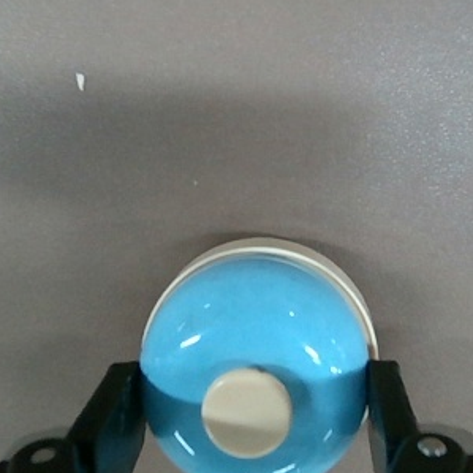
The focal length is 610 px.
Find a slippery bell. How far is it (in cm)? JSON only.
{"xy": [252, 386], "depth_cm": 13.2}
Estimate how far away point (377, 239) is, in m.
0.18
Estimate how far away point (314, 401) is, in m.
0.14
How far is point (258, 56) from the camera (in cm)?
17.8
